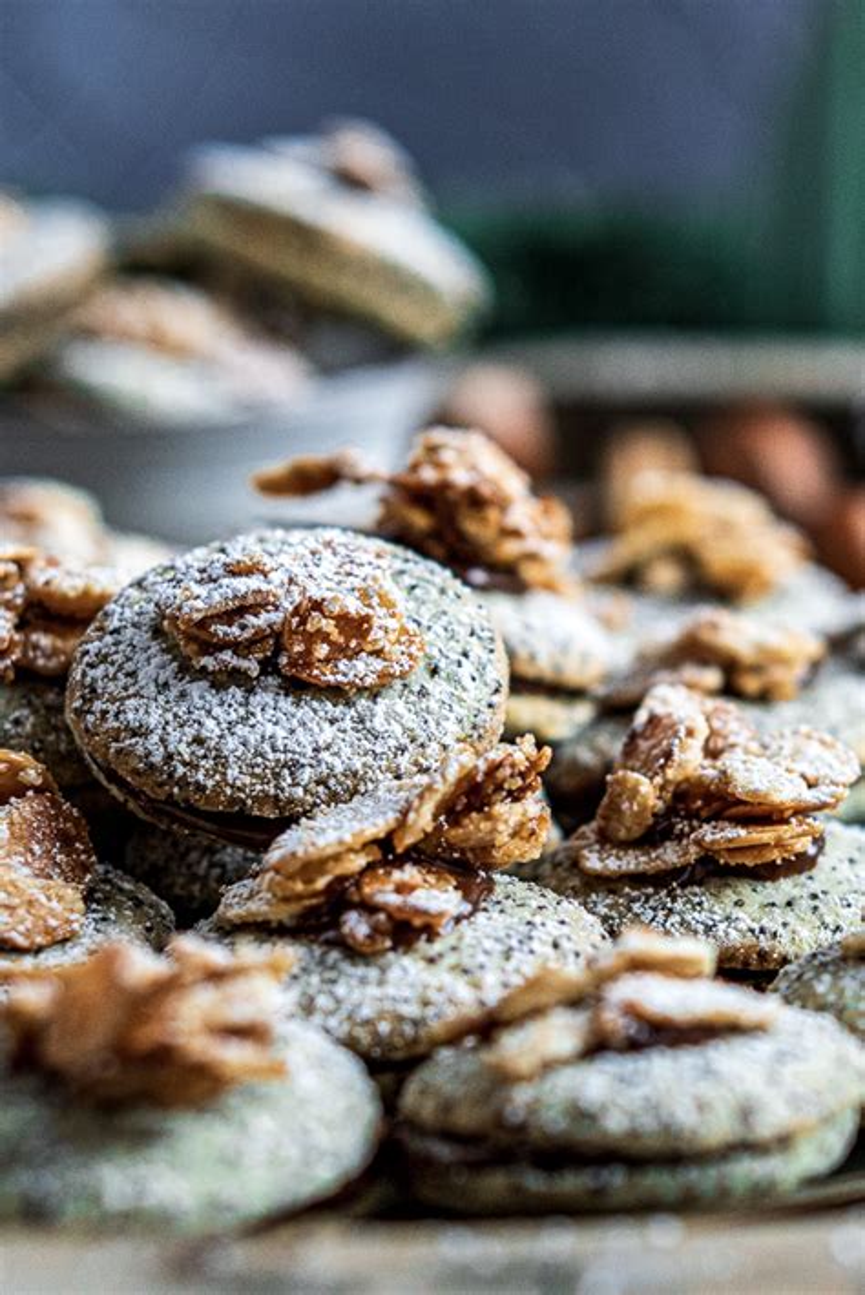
Q1. Which is closer to where the photo was taken from, the almond brittle piece @ (699, 538) or the green speckled cookie dough @ (625, 1177)?
[A] the green speckled cookie dough [B] the almond brittle piece
A1. A

Q2. How long is the round cookie @ (269, 712) in actual size?
[A] 0.9 inches [B] 1.3 inches [C] 2.6 inches [D] 1.8 inches
A2. D

Q3. How long do you think the caramelized almond flake cluster @ (400, 850) is?
[A] 1.4 inches [B] 0.9 inches [C] 2.0 inches
A3. A

Q4. need distance the round cookie @ (269, 712) to the green speckled cookie dough @ (625, 1177)
[A] 2.7 inches [B] 9.8 inches [C] 18.5 inches [D] 5.2 inches
A4. A

Q5. The green speckled cookie dough @ (625, 1177), length end to end?
[A] 0.7 inches [B] 1.5 inches [C] 0.3 inches [D] 0.1 inches
A5. B

Q6. Report the longest visible dimension of the almond brittle piece @ (699, 538).
[A] 2.3 inches [B] 1.1 inches [C] 3.2 inches [D] 1.6 inches
A6. B

